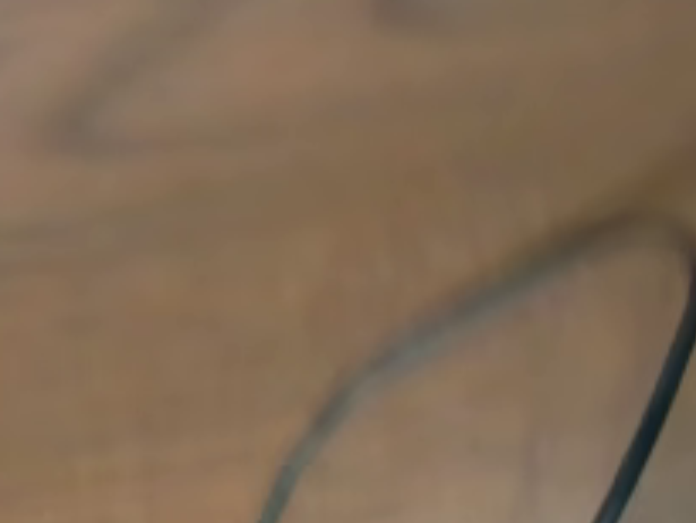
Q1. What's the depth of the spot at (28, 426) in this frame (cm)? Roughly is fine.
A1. About 43 cm.

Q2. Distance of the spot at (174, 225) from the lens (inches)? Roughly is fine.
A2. Depth: 16 in.

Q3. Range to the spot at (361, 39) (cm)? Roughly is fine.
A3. The camera is 38 cm from the spot at (361, 39).

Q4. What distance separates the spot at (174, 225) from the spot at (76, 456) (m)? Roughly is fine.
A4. It's about 0.09 m.

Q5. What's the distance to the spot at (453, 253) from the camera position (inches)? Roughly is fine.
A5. About 14 in.

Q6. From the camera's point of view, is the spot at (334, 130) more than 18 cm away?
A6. Yes.

